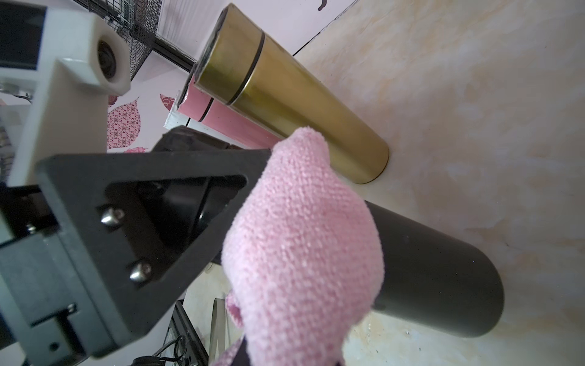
Input: Need depth of the pink cloth seen at (304, 246) from the camera. Measure in mm. Roughly is fine.
Output: It's 55 millimetres away.
Input: Need depth of the spot at pixel (264, 47) from the camera. Measure in mm. Roughly is fine.
Output: It's 152 millimetres away.
Input: Need depth of the gold thermos seen at (300, 105) from the camera. Measure in mm. Roughly is fine.
Output: It's 176 millimetres away.
